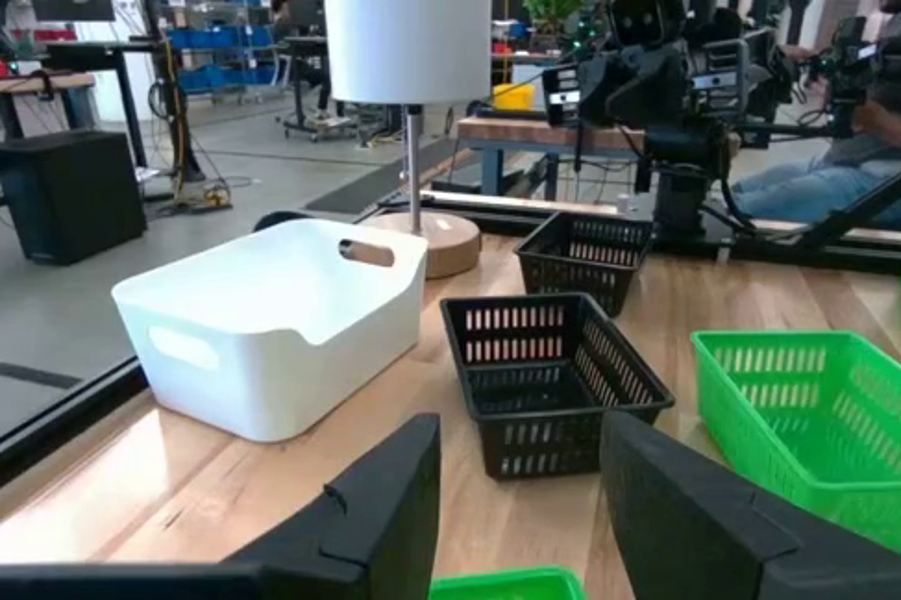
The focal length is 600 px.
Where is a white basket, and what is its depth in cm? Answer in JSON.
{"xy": [254, 302], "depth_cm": 45.2}
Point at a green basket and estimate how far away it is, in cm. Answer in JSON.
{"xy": [833, 426], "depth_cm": 38.1}
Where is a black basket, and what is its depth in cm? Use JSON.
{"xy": [554, 369], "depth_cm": 44.4}
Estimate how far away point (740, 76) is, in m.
0.48
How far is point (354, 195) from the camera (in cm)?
381.5
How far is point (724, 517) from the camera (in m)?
0.07
